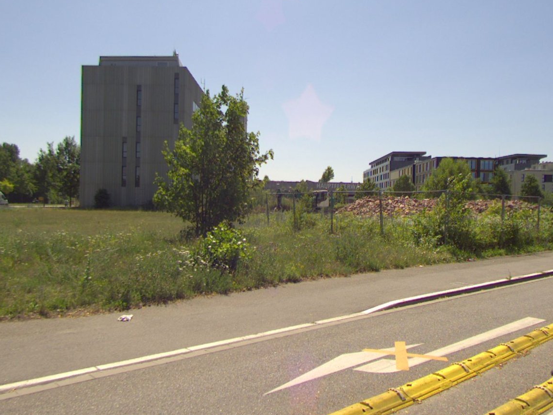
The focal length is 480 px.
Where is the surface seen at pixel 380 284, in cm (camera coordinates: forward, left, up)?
(907, -196, -140)

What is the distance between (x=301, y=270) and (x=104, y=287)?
397cm

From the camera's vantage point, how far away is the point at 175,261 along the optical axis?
8.14 m

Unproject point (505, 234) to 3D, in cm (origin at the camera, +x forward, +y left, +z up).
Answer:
(1668, -792, -88)

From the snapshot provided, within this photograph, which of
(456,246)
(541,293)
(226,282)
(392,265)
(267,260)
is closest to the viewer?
(226,282)

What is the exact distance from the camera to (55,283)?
769 cm

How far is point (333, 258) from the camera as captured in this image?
11.2m

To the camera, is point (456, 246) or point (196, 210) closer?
point (456, 246)

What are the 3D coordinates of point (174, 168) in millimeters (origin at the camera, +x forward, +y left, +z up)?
(16948, 3616, 1339)

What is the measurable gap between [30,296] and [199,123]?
35.6ft

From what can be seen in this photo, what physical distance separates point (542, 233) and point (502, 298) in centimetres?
1272

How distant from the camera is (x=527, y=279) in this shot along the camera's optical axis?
10766 mm

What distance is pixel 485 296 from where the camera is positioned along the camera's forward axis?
8.45 meters

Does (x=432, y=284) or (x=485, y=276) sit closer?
(x=432, y=284)

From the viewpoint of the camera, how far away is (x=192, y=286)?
7915 millimetres

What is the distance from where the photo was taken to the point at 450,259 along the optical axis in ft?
43.3

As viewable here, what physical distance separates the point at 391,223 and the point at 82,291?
14.1 meters

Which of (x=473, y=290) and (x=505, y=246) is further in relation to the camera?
(x=505, y=246)

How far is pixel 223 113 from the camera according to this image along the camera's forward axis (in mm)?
16311

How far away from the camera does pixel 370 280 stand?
9576mm

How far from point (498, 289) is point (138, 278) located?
6.76 m

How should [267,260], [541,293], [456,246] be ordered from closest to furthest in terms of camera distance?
[541,293]
[267,260]
[456,246]

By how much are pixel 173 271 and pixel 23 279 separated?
2.44m
